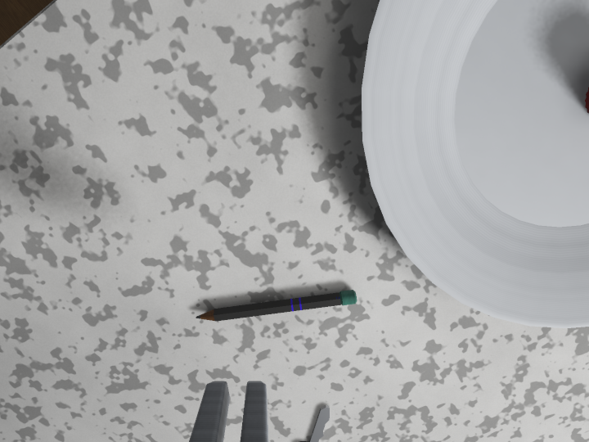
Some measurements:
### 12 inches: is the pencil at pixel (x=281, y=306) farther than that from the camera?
no

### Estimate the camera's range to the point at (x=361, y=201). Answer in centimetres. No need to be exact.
roughly 17 centimetres

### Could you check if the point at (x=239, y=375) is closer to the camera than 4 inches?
no

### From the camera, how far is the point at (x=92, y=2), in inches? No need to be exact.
roughly 6 inches

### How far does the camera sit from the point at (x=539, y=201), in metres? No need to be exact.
roughly 0.17 metres

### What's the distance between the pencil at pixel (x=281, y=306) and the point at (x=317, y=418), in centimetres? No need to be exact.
roughly 9 centimetres

